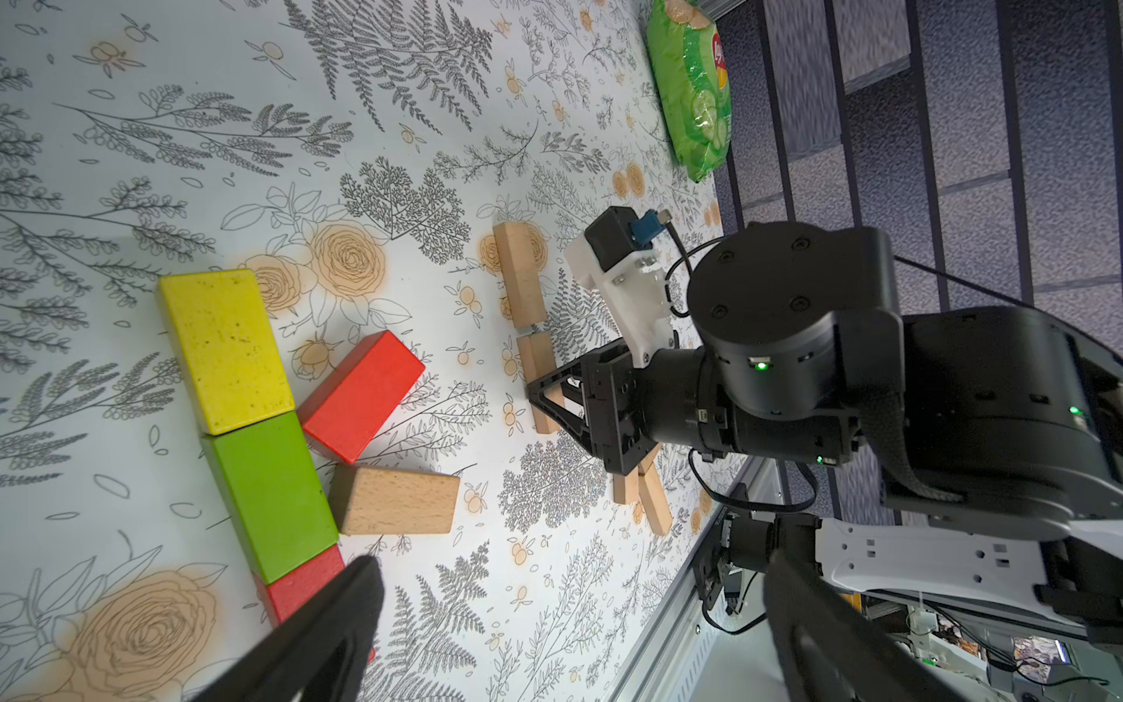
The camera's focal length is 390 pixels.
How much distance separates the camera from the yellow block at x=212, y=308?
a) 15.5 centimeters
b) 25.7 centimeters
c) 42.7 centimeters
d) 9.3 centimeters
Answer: a
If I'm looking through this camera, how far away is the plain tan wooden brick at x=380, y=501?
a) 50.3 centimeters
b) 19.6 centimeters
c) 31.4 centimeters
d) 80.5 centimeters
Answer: b
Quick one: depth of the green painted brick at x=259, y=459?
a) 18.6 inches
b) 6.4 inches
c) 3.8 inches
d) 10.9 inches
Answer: b
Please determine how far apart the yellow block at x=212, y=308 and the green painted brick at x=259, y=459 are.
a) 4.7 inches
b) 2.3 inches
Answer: b
